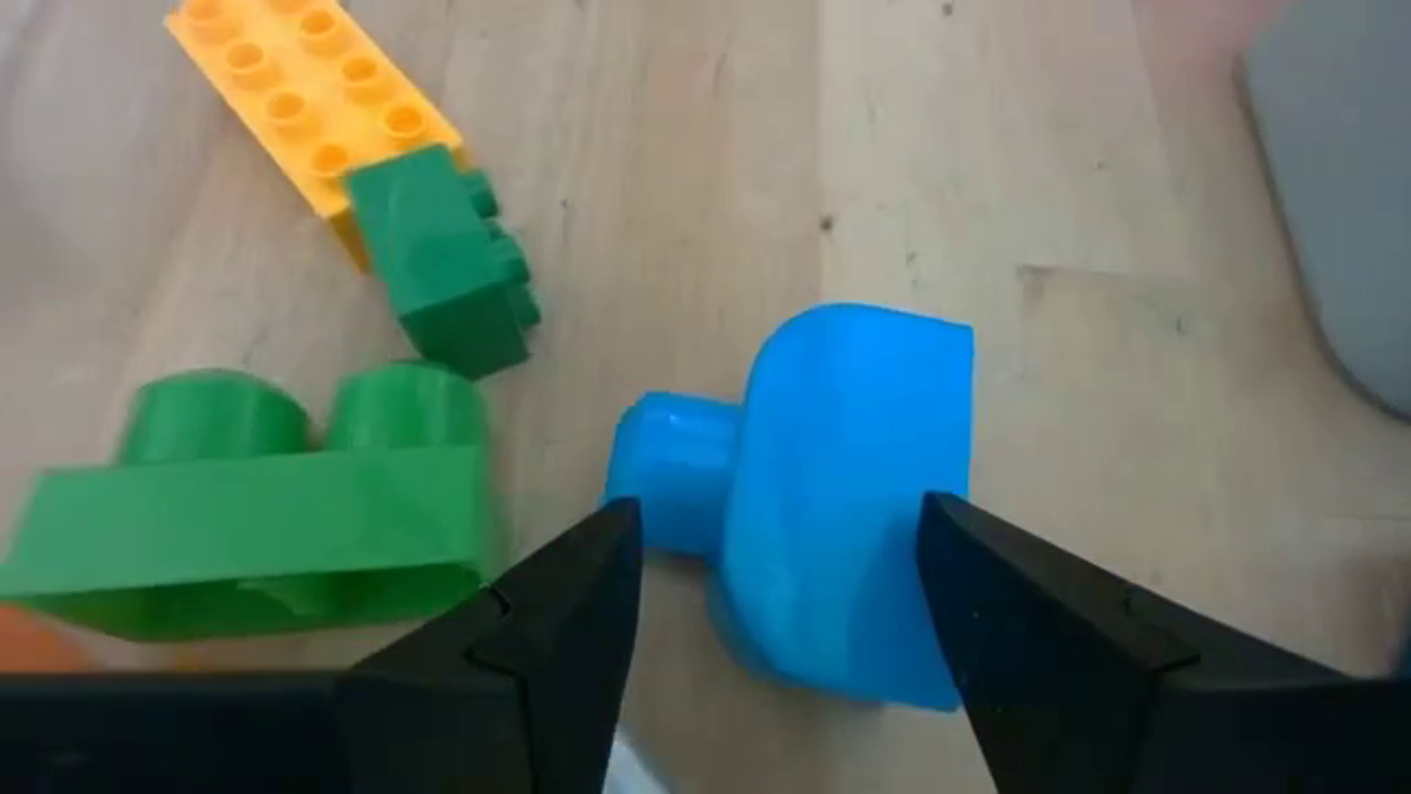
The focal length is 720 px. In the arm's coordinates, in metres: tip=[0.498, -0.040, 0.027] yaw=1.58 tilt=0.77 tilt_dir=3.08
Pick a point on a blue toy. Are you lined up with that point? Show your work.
Blue toy: pixel (847, 519)
Spot straight below the gripper: (777, 520)
Gap right in the image ≈ 0.007 m
Gap up in the image ≈ -0.002 m
Image right, in the arm's axes = (cos(yaw), sin(yaw)) = (cos(1.58), sin(1.58)) = (-0.009, 1.000)
Image up, in the arm's axes = (-sin(yaw), cos(yaw)) = (-1.000, -0.009)
Move = gap right · image right + gap up · image up = 0.007 · (-0.009, 1.000) + (-0.002) · (-1.000, -0.009) = (0.002, 0.007) m
Goal = tip + move = (0.498, -0.040) + (0.002, 0.007) = (0.500, -0.033) m
Length of the move = √(0.002² + 0.007²) = 0.007 m
Lined up (within 0.02 m)? 0.007 < 0.02, so yes
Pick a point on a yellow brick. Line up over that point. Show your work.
Yellow brick: pixel (309, 91)
Spot straight below the gripper: (777, 520)
Gap right in the image ≈ -0.083 m
Gap up in the image ≈ 0.072 m
Image right, in the arm's axes = (cos(yaw), sin(yaw)) = (cos(1.58), sin(1.58)) = (-0.009, 1.000)
Image up, in the arm's axes = (-sin(yaw), cos(yaw)) = (-1.000, -0.009)
Move = gap right · image right + gap up · image up = -0.083 · (-0.009, 1.000) + 0.072 · (-1.000, -0.009) = (-0.071, -0.084) m
Goal = tip + move = (0.498, -0.040) + (-0.071, -0.084) = (0.427, -0.124) m
Length of the move = √((-0.071)² + (-0.084)²) = 0.110 m
Already lined up (within 0.02 m)? 0.110 ≥ 0.02, so no
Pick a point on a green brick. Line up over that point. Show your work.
Green brick: pixel (243, 497)
Spot straight below the gripper: (777, 520)
Gap right in the image ≈ -0.072 m
Gap up in the image ≈ -0.002 m
Image right, in the arm's axes = (cos(yaw), sin(yaw)) = (cos(1.58), sin(1.58)) = (-0.009, 1.000)
Image up, in the arm's axes = (-sin(yaw), cos(yaw)) = (-1.000, -0.009)
Move = gap right · image right + gap up · image up = -0.072 · (-0.009, 1.000) + (-0.002) · (-1.000, -0.009) = (0.003, -0.072) m
Goal = tip + move = (0.498, -0.040) + (0.003, -0.072) = (0.501, -0.112) m
Length of the move = √(0.003² + (-0.072)²) = 0.072 m
Already lined up (within 0.02 m)? 0.072 ≥ 0.02, so no
